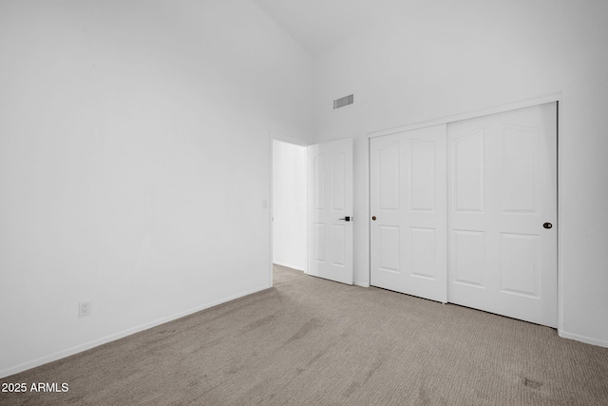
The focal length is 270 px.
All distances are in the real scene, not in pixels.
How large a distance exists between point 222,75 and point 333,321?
3086mm

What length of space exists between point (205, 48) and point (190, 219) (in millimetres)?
1984

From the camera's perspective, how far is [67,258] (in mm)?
2178

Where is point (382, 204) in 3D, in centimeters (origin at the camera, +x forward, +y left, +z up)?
(370, -108, -3)

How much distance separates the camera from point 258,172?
367 centimetres

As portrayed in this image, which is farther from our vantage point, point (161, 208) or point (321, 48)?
point (321, 48)

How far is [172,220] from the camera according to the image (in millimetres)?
2828

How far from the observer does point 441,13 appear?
312 cm

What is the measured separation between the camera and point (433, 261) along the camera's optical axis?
324 centimetres

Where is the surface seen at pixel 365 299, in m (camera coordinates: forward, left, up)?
(3.29, -0.75, -1.18)

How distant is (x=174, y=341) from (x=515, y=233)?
3411 mm

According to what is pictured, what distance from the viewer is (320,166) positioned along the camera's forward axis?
4.25 meters

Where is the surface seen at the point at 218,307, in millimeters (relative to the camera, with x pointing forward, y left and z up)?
(3119, 985, -1211)

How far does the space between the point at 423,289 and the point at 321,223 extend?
1.68 meters

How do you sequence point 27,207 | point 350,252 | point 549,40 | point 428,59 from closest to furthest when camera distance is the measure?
point 27,207
point 549,40
point 428,59
point 350,252

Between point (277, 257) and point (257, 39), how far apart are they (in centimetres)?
363

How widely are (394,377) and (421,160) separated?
7.97ft

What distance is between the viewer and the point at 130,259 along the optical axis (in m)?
2.52

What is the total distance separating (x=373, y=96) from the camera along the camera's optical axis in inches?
146

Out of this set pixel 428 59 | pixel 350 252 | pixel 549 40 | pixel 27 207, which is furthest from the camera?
pixel 350 252

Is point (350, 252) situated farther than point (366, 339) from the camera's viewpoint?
Yes

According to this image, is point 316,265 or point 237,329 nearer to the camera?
point 237,329

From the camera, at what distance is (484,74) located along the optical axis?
2.83m
